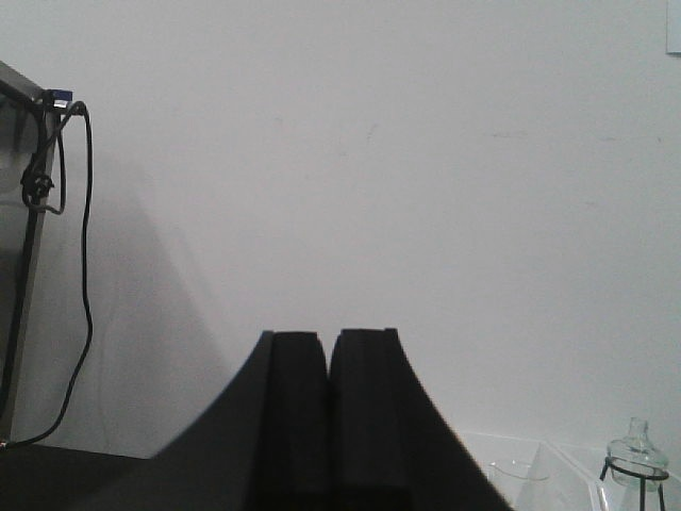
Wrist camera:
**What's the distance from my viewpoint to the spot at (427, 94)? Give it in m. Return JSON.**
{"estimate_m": 0.939}

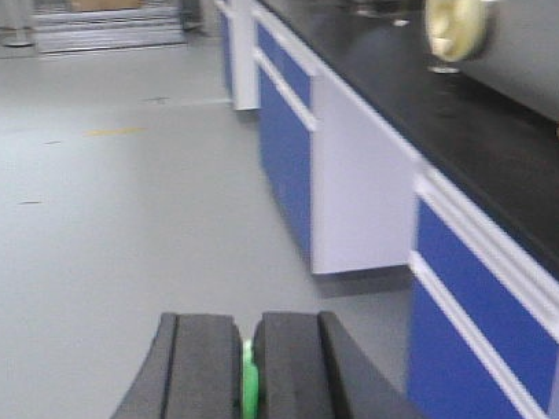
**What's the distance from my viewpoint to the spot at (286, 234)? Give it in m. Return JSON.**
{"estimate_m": 2.243}

